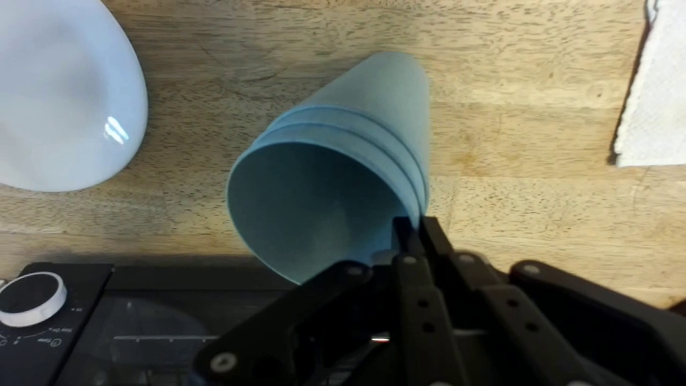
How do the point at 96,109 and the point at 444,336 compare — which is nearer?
the point at 444,336

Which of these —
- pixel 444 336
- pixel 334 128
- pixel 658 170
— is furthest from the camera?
pixel 658 170

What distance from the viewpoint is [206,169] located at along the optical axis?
321mm

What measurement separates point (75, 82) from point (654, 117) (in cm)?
44.4

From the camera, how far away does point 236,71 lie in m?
0.285

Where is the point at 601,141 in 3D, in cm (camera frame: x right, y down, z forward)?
(21.6, -4.6, 33.2)

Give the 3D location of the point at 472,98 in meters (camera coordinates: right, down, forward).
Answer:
(0.098, -0.076, 0.306)

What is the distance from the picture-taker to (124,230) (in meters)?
0.346

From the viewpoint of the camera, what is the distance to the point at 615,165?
344 millimetres

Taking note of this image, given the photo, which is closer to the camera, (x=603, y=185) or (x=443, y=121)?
(x=443, y=121)

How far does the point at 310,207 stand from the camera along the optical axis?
202 mm

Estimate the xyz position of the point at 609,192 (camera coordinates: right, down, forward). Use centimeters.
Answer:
(23.9, -0.3, 35.7)

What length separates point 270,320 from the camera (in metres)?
0.097

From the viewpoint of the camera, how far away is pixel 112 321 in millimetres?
295

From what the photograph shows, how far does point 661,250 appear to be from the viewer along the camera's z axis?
1.294ft

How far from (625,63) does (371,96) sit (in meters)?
0.244

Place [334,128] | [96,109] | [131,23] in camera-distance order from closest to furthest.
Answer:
[334,128]
[131,23]
[96,109]

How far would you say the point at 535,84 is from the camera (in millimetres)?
304

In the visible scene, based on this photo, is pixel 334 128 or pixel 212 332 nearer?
pixel 334 128

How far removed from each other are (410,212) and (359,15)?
7.09 inches

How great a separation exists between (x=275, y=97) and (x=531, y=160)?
221mm

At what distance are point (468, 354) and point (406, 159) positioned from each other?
0.084 metres

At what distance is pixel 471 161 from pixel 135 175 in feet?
0.912
